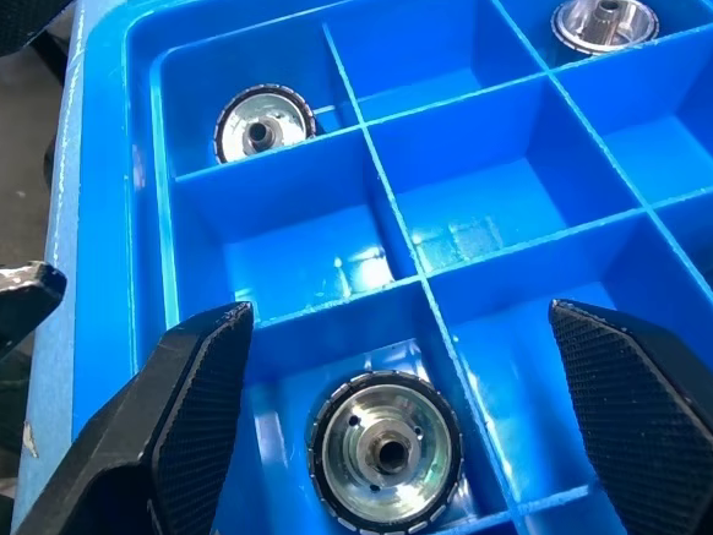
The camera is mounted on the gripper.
(1) Is the spot at pixel <643, 27> farther from the camera than the spot at pixel <553, 236>?
[A] No [B] Yes
Solution: [B]
(2) Of the spot at pixel <698, 378> and the spot at pixel <499, 65>, which one is farther from the camera?
[A] the spot at pixel <698, 378> [B] the spot at pixel <499, 65>
Solution: [B]
(3) how far away is the spot at pixel <497, 205> from the camera in this shot
[A] 34.0 cm [B] 15.8 cm
Solution: [B]
(4) Please report the distance between the lens and the spot at pixel <219, 137>.
[A] 15.4 cm [B] 33.1 cm
Solution: [A]
(5) Camera distance of the spot at pixel <37, 418>?
[A] 14.4 cm [B] 31.0 cm
Solution: [A]
(6) How far is it from the spot at pixel <497, 205> over to the spot at pixel <643, 27>?
[A] 7.6 cm [B] 5.3 cm
Solution: [A]
(7) Next, the distance between the spot at pixel <698, 378> and the spot at pixel <37, 418>.
[A] 16.6 cm [B] 8.7 cm [C] 4.5 cm
Solution: [A]
